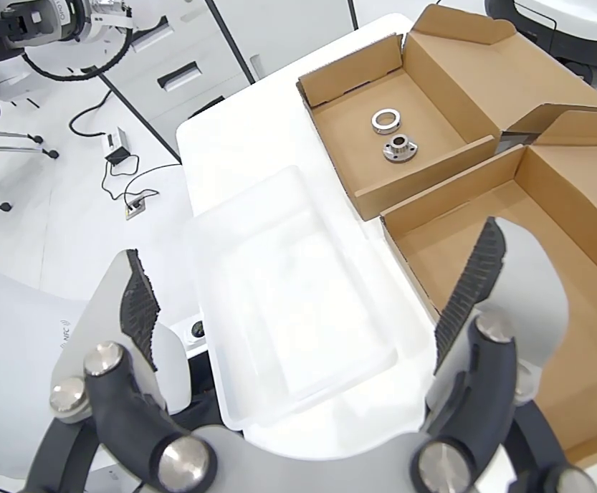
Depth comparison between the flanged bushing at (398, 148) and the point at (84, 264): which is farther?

The point at (84, 264)

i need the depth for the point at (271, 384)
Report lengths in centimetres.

46.3 cm

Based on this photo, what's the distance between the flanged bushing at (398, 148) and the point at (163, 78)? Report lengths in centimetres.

81.8 cm

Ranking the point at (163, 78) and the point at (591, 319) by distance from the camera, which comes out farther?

The point at (163, 78)

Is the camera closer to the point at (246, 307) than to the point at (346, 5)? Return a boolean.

True

